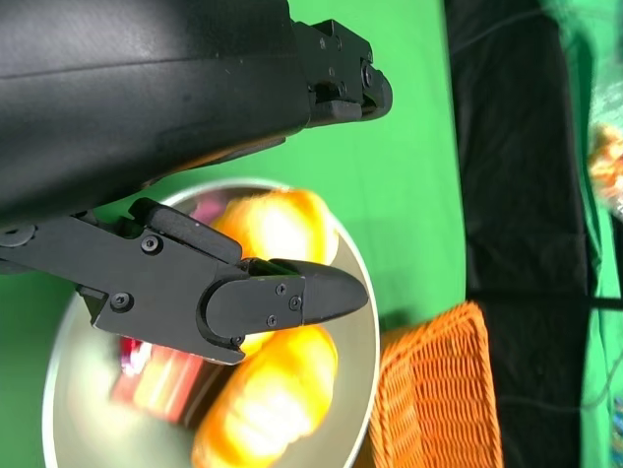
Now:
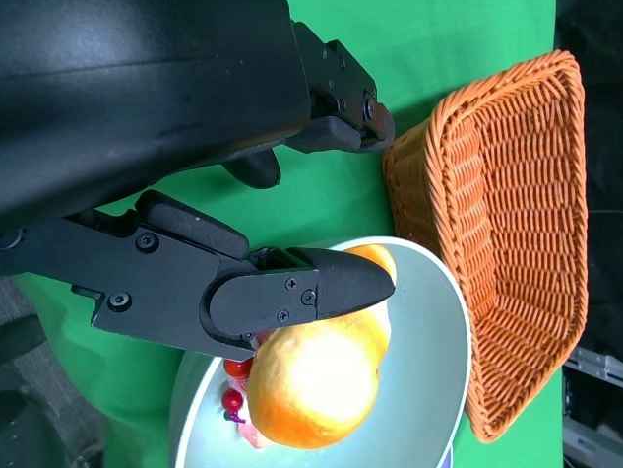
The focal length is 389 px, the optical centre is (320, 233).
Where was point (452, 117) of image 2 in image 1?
[388, 368]
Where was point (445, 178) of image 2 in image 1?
[382, 416]
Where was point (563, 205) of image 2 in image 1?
[479, 420]
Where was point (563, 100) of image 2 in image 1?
[472, 335]
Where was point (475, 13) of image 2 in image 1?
[406, 257]
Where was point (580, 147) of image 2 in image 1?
[487, 374]
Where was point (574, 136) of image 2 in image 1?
[482, 365]
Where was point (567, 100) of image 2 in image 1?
[475, 336]
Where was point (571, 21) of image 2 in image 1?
[479, 240]
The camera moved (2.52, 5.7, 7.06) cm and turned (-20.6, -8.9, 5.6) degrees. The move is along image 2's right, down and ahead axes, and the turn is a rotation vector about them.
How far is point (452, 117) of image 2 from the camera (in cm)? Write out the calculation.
In image 1: (388, 368)
Lens distortion: small
Corrected for the turn = (388, 368) rotated by (20.6, 8.9, -5.6) degrees = (454, 215)
Parallax in y = 215 - 117 = 98 px
Pixels from centre = 215 - 233 = -18 px
Depth = (focal length · move down - pixels from centre · move ahead) / parallax = (389 · 5.7 - (-18) · 7.06) / 98 = (2217.3 - (-127.08)) / 98 = 2344.38 / 98 = 23.9 cm
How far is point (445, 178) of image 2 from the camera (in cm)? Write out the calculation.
In image 1: (382, 416)
Lens distortion: small
Corrected for the turn = (382, 416) rotated by (20.6, 8.9, -5.6) degrees = (448, 259)
Parallax in y = 259 - 178 = 81 px
Pixels from centre = 259 - 233 = 26 px
Depth = (focal length · move down - pixels from centre · move ahead) / parallax = (389 · 5.7 - 26 · 7.06) / 81 = (2217.3 - 183.56) / 81 = 2033.74 / 81 = 25.1 cm
